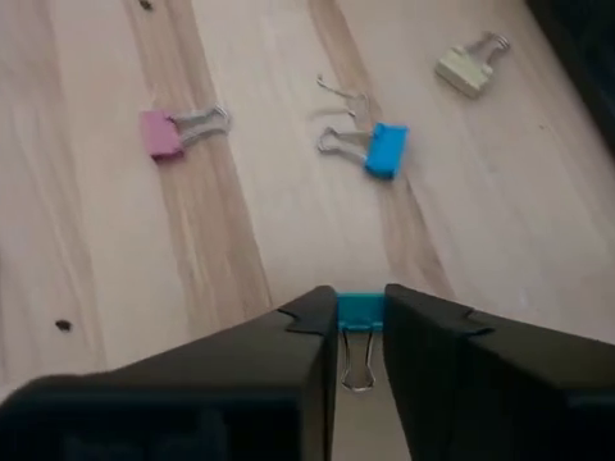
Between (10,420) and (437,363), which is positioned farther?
(437,363)

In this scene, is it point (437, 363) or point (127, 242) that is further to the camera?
point (127, 242)

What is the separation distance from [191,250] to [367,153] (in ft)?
0.172

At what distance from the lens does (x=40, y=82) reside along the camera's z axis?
0.386ft

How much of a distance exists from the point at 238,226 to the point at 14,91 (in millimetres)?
75

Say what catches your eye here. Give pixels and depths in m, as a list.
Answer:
- blue binder clip (358,307): 0.099 m
- pale gold clip (465,68): 0.114 m
- pink clip (162,135): 0.112 m

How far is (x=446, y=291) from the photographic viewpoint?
10.2 centimetres

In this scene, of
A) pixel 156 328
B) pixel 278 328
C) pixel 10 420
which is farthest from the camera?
pixel 156 328

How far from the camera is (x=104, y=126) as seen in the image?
114 millimetres

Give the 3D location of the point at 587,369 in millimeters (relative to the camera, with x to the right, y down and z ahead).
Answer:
(29, 14, 42)

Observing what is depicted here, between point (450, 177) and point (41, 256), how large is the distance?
0.354ft

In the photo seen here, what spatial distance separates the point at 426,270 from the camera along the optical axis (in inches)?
4.07

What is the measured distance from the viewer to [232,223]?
4.23 inches

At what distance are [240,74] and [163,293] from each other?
0.208 feet

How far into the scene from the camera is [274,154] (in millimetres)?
111

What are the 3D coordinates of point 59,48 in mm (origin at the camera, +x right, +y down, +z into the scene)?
(-72, -53, 120)

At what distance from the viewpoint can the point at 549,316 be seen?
0.100 meters

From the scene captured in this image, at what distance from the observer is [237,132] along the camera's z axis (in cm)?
11.3
